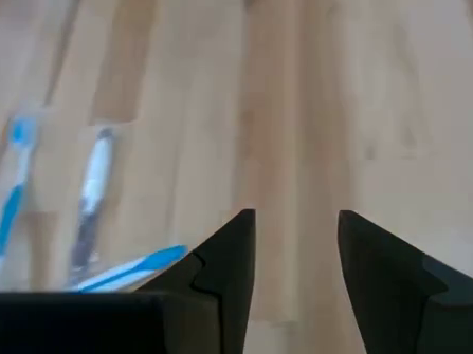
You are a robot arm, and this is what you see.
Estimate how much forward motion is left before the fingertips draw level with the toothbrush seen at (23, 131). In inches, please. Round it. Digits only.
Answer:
8
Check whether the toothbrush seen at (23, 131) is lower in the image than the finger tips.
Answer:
no
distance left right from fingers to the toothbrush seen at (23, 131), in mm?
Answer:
228 to the left
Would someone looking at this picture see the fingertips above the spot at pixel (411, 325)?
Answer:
yes
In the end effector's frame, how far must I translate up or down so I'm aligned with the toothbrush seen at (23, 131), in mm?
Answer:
24 down
